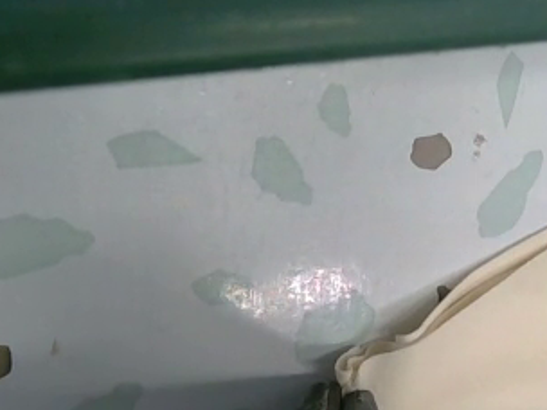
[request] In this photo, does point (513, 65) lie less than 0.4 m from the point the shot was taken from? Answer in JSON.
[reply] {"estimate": true}
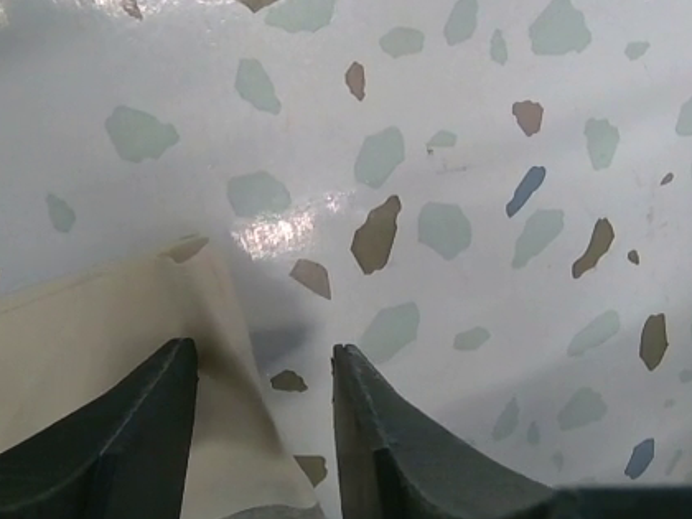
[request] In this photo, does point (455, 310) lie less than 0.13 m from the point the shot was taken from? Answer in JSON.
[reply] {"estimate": false}
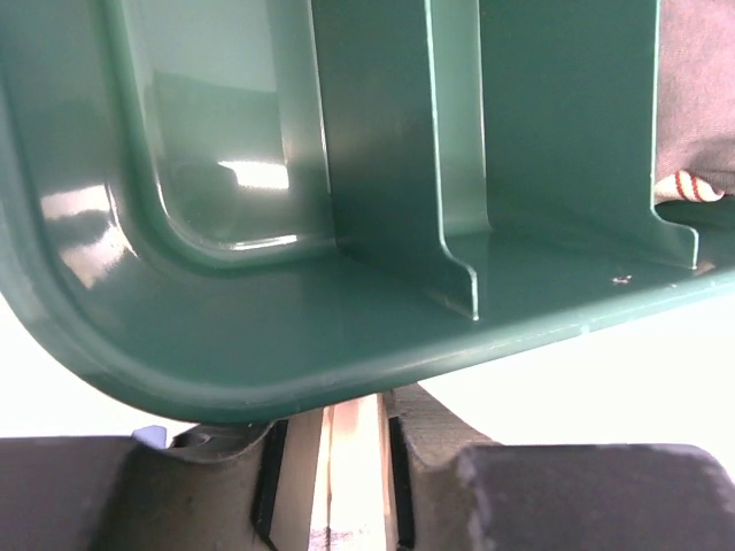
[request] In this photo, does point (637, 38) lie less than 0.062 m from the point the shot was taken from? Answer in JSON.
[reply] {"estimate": false}
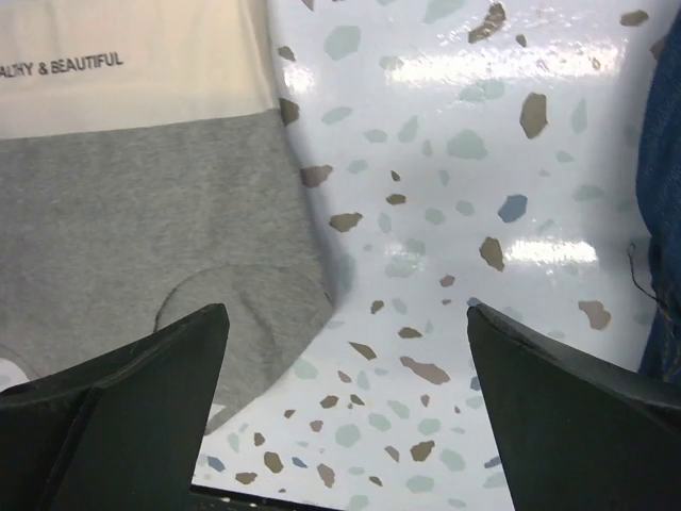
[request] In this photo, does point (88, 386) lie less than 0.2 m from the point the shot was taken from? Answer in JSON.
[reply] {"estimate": true}
